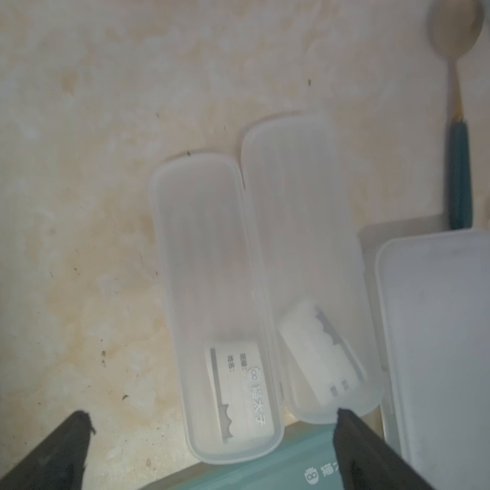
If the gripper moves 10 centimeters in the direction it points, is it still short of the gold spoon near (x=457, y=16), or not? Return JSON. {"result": true}
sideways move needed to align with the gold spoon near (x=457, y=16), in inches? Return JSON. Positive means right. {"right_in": 8.1}
